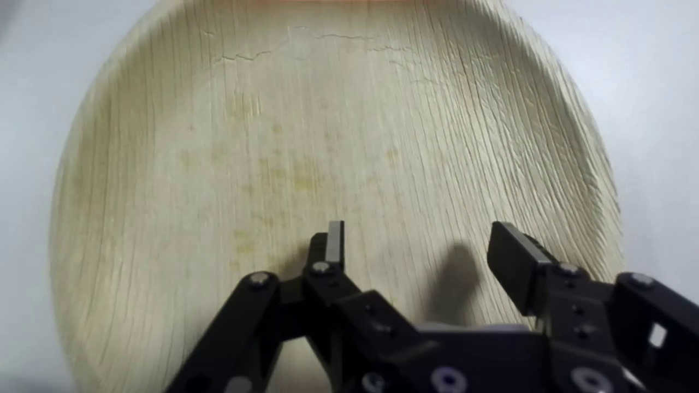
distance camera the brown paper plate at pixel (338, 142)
0.189 m

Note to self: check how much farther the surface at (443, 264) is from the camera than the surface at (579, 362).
0.103 m

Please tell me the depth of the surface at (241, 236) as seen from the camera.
0.188 m

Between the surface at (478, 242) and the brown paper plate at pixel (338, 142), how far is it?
0.079 m

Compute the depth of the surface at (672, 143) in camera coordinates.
0.203 m

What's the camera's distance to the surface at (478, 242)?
0.182 m

